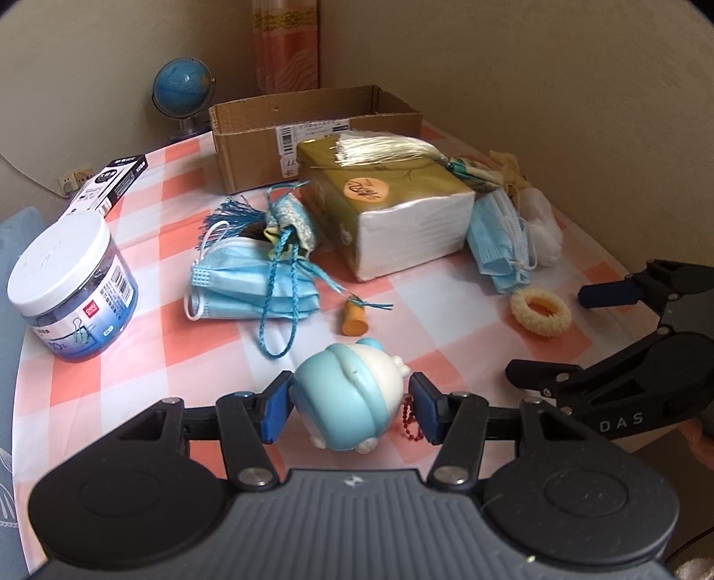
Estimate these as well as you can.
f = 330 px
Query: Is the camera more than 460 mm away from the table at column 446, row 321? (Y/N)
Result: N
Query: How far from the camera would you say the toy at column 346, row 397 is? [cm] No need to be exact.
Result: 12
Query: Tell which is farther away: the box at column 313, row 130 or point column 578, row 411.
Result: box at column 313, row 130
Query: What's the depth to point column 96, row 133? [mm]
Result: 836
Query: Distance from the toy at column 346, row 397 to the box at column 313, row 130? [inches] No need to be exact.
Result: 11
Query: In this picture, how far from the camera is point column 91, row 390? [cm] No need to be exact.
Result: 17
